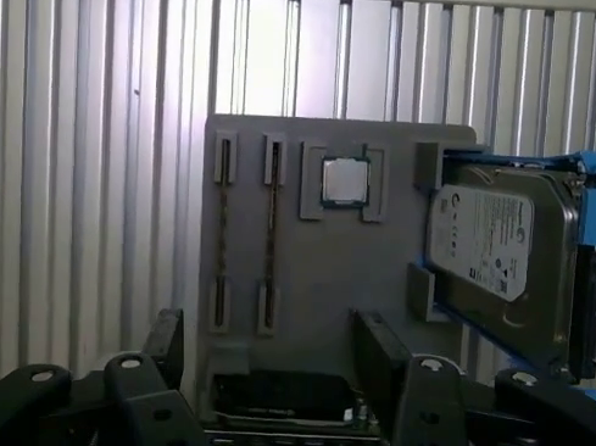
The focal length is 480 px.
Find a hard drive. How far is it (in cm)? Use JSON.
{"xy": [517, 274], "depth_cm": 25.5}
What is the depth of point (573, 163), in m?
0.22
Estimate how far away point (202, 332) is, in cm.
37.0
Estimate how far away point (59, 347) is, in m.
0.38
